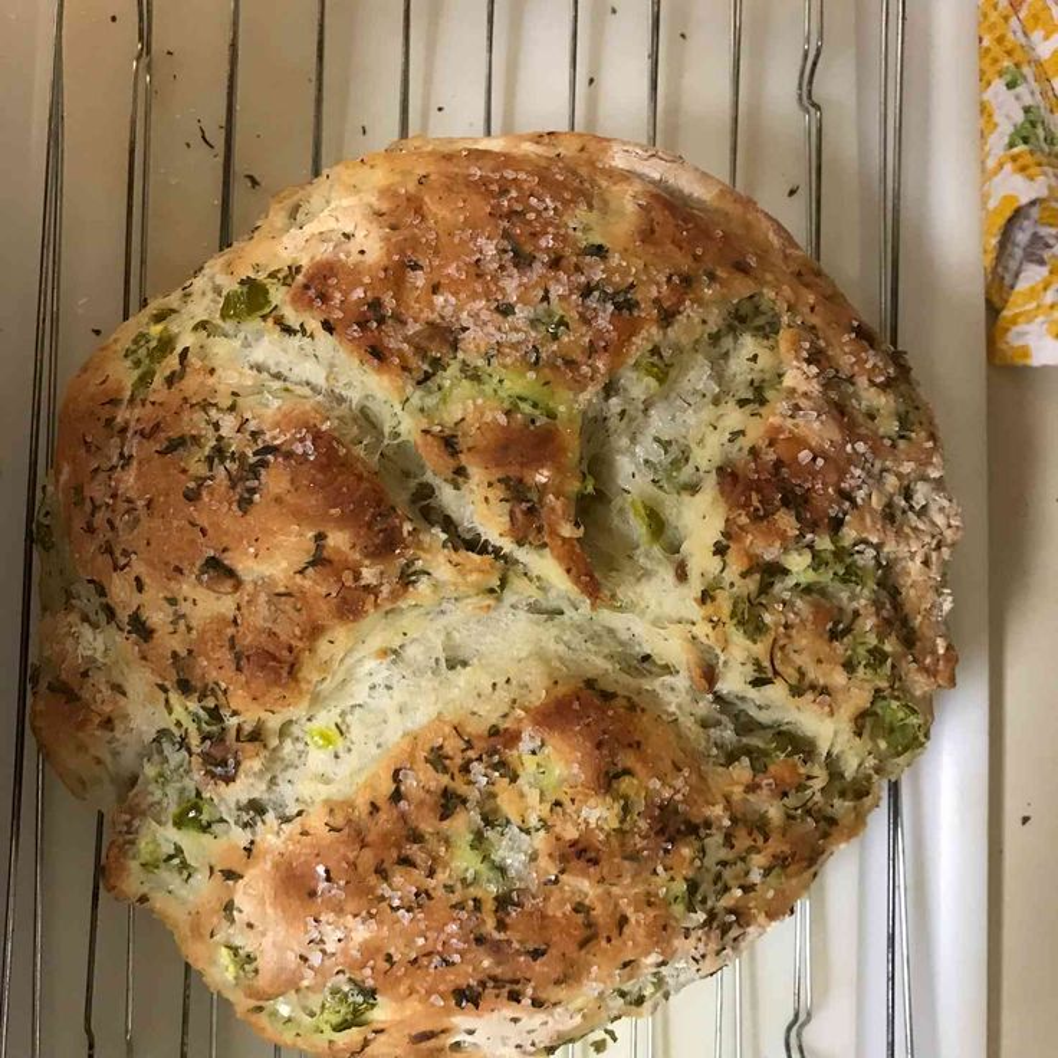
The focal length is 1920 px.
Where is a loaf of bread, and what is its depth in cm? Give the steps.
Pixel: (486, 595)
Opposite edges: (177, 940), (802, 258)
Apparent span = sqrt((802 - 177)^2 + (940 - 258)^2) = 925 px
Actual span ≈ 23.0 cm
Distance from the camera = focal length * actual span / apparent span = 1920 * 23.0 / 925 = 47.7 cm
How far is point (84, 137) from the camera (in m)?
0.559
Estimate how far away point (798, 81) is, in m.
0.583
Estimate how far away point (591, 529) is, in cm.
48.1
